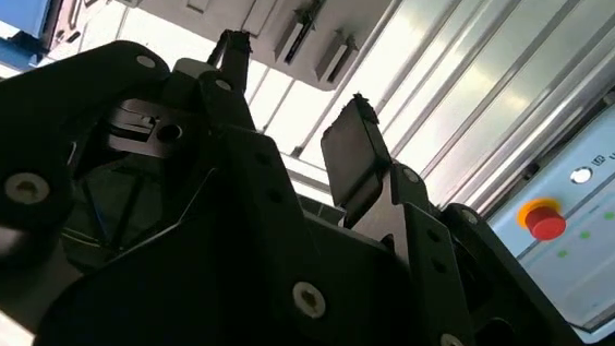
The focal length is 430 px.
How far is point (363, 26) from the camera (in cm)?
32.6
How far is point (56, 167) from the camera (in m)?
0.067
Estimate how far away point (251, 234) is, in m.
0.070
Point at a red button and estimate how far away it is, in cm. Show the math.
Location: (545, 224)
Endpoints: (532, 235), (556, 212)
Size in pixels = √((556 − 532)² + (235 − 212)²) = 33 px
Real size ≈ 2.7 cm
Distance from the camera = focal length × real size ÷ size in pixels = 430 × 2.7 ÷ 33 = 35.2 cm
